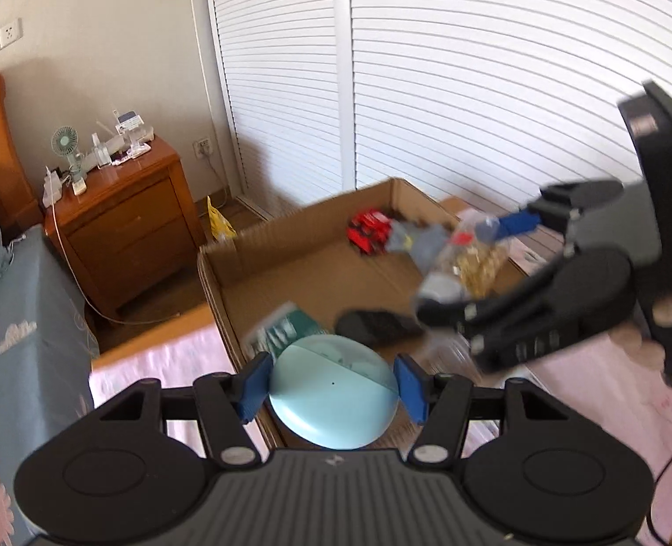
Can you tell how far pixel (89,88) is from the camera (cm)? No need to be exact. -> 78cm
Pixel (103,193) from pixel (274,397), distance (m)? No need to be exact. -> 0.92m
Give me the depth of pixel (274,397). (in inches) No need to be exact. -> 5in
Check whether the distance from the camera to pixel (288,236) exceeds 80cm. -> no
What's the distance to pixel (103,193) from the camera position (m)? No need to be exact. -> 0.74m
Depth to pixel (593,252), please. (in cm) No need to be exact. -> 12cm
